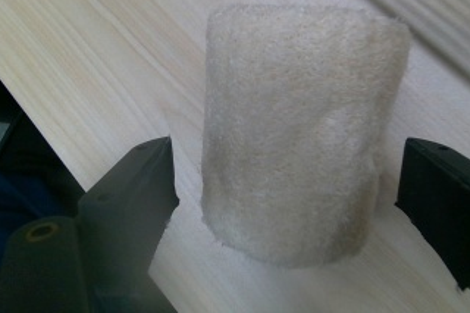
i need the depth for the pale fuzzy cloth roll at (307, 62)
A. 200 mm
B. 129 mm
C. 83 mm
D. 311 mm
C
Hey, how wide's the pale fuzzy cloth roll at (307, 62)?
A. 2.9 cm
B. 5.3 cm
B
